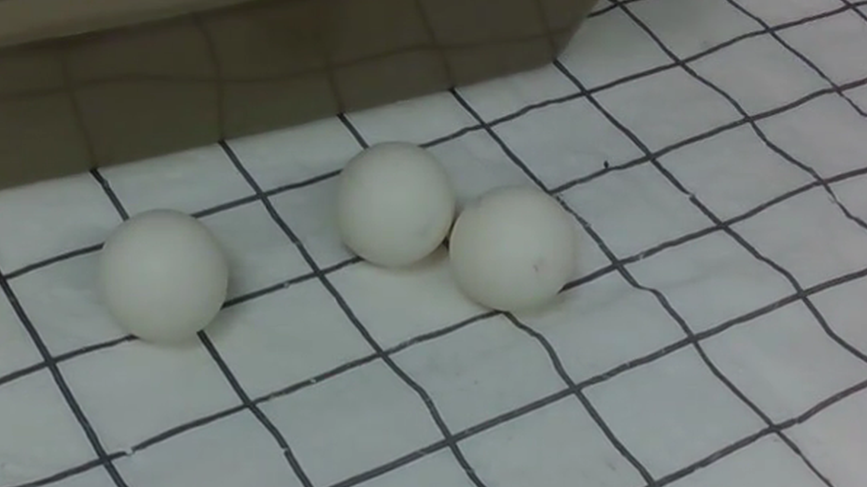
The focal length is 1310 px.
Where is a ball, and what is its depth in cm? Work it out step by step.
Location: (159, 259)
Endpoints: (165, 210), (165, 343)
Size in the image = 343 - 210 = 133 px
Actual size ≈ 4.1 cm
Distance = focal length × actual size / size in the image = 1310 × 4.1 / 133 = 40.4 cm
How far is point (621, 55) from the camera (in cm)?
55.4
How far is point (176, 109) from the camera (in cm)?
44.5
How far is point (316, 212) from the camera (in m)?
0.463
